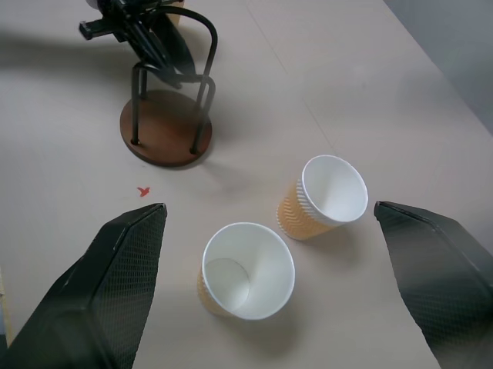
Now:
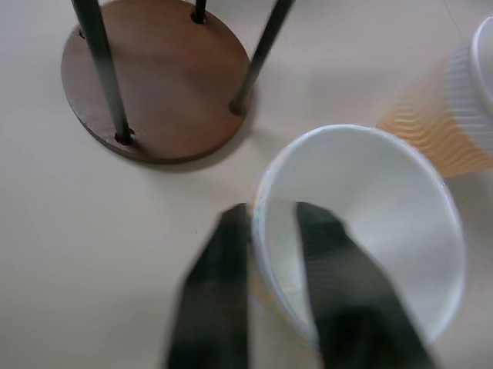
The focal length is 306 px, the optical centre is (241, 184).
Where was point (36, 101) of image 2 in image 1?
[82, 213]
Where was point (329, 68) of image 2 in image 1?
[248, 172]
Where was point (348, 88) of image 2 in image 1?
[261, 183]
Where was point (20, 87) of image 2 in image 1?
[73, 206]
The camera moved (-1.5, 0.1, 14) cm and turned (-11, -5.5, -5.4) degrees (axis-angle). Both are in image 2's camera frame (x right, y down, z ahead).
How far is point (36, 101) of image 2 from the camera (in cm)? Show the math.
Same point in image 1: (82, 213)
Lens distortion: small
Without the rotation = (82, 213) rotated by (11, 5.5, 5.4) degrees = (118, 141)
Parallax in x = 118 - 36 = 82 px
Pixels from centre = 118 - 241 = -123 px
Depth = (focal length * move right - pixels from centre * move ahead) / parallax = (306 * (-1.5) - (-123) * 14) / 82 = (-459 - (-1722)) / 82 = 1263 / 82 = 15.4 cm
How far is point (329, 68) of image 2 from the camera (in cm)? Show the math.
Same point in image 1: (248, 172)
Lens distortion: small
Without the rotation = (248, 172) rotated by (11, 5.5, 5.4) degrees = (282, 114)
Parallax in x = 282 - 329 = -47 px
Pixels from centre = 282 - 241 = 41 px
Depth = (focal length * move right - pixels from centre * move ahead) / parallax = (306 * (-1.5) - 41 * 14) / (-47) = (-459 - 574) / (-47) = -1033 / (-47) = 22.0 cm
